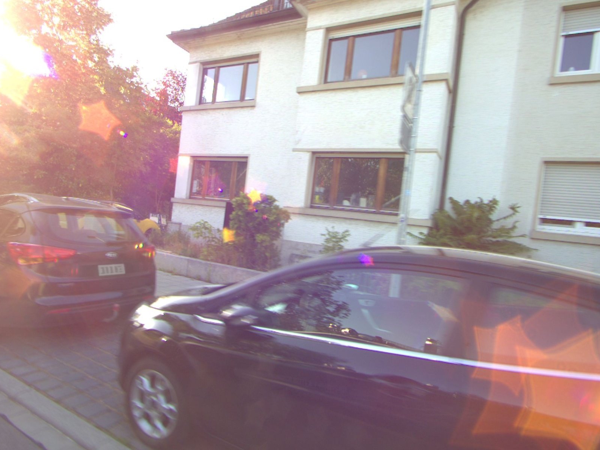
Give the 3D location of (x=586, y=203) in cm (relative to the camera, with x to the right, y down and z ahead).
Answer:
(560, -40, 738)

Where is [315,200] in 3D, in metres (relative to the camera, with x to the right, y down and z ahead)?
(0.40, -0.60, 9.57)

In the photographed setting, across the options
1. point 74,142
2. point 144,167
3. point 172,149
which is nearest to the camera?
point 74,142

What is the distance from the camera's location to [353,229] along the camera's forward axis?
8.74 m

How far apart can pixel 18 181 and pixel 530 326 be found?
16.2 meters

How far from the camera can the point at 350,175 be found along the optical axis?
13496 mm

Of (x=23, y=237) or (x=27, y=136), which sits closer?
(x=23, y=237)

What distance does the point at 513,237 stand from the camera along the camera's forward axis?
7.08m

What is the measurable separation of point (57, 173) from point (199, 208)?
23.4ft

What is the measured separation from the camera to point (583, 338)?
8.04 feet

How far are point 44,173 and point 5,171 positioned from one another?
1191mm

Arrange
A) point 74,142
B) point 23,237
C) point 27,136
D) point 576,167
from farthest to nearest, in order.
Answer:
point 74,142
point 27,136
point 576,167
point 23,237

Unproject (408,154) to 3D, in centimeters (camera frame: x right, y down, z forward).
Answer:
(162, -101, 561)

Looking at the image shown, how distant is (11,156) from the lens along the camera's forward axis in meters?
13.2

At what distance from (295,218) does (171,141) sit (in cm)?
1006

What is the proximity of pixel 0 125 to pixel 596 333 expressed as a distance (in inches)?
807

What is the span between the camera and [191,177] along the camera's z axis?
40.6 feet

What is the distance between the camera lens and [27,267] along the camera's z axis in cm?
340

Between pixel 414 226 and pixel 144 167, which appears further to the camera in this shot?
pixel 144 167

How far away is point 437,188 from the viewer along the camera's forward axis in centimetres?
852

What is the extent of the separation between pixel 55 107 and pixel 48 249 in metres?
13.5

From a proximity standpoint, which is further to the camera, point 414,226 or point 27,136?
point 27,136

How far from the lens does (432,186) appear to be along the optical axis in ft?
26.1
